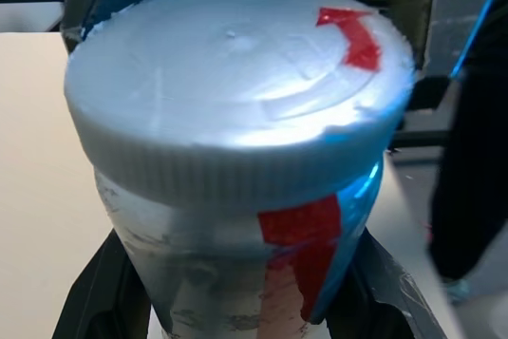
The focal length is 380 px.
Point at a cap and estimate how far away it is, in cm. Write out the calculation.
Location: (247, 93)
Opposite edges: (65, 94), (408, 94)
Apparent span = 408 − 65 = 343 px
True span ≈ 5.3 cm
Distance from the camera = focal length × true span / apparent span = 380 × 5.3 / 343 = 5.9 cm
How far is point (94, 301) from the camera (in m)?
0.080
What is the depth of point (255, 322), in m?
0.079
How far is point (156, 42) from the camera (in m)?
0.067
